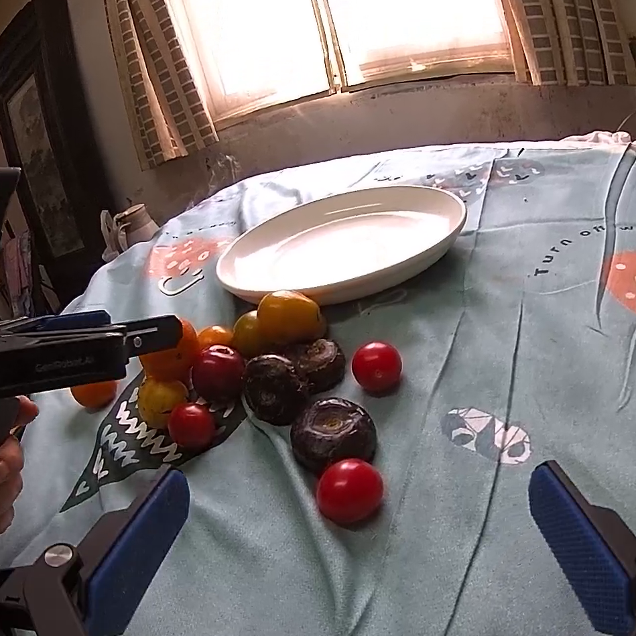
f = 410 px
Q: Of the two ends of the x-interval covering the red tomato at [350, 491] and the yellow fruit at [159, 397], which, right or left, is set by the red tomato at [350, 491]?
A: right
Q: If the red tomato at [350, 491] and the yellow fruit at [159, 397] swapped places, on which side of the yellow fruit at [159, 397] would the red tomato at [350, 491] then be in the image, right or left?
A: left
